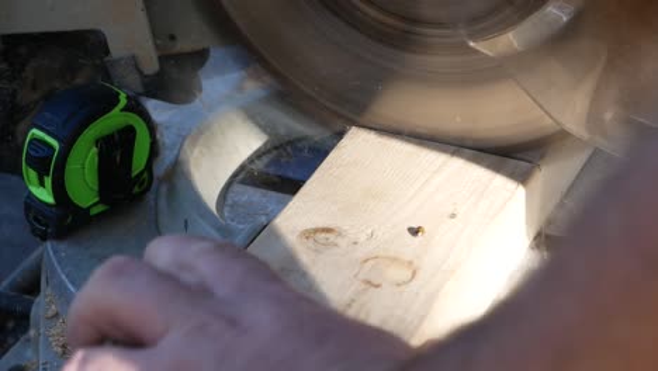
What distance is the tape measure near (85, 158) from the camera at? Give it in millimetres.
796 millimeters.

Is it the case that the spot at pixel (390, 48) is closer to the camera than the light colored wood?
No.

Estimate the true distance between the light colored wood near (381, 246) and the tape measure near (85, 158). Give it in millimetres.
220 millimeters.

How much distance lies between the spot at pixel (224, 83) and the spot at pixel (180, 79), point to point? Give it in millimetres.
43 millimeters.

